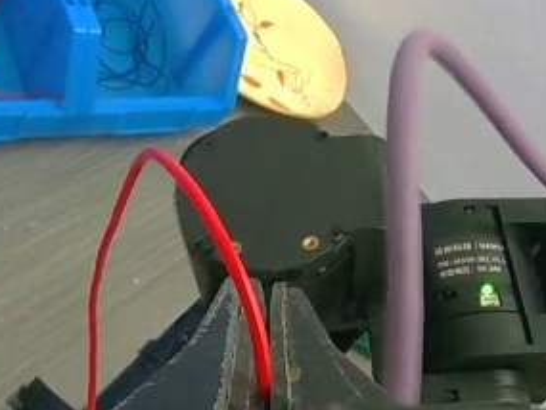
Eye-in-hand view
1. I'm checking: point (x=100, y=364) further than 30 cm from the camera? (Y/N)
Y
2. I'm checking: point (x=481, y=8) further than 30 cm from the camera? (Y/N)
Y
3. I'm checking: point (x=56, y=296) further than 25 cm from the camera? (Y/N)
Y
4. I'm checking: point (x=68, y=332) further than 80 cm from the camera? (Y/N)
N
